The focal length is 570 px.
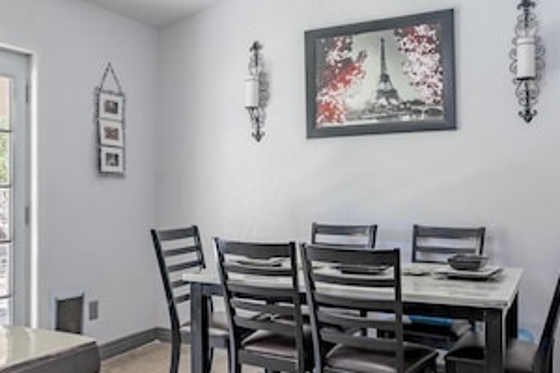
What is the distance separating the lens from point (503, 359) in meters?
2.28

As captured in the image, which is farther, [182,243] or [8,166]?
[182,243]

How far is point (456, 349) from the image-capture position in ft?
8.27

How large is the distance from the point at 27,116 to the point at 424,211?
2549 mm

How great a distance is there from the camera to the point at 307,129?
395 cm

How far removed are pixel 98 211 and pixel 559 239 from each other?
2971 millimetres

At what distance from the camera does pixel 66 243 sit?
148 inches

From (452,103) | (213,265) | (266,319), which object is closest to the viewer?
(266,319)

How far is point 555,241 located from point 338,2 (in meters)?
2.05

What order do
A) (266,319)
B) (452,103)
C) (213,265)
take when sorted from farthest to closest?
1. (213,265)
2. (452,103)
3. (266,319)

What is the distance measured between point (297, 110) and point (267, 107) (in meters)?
0.24

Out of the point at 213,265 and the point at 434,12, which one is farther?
the point at 213,265

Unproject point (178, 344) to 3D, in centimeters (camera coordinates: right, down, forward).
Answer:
(-57, 89, 324)

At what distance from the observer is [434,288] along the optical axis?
2.49 m

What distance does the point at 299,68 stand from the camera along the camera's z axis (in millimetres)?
3984

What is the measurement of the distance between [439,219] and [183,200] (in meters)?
1.97

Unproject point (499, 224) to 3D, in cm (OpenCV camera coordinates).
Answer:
(130, 23, 334)

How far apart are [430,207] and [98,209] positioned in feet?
7.43

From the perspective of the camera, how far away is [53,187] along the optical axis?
368cm

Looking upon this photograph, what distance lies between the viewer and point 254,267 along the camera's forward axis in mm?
2607

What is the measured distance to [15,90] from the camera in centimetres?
350

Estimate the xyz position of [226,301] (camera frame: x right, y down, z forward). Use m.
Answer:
(-0.25, 0.55, 2.74)
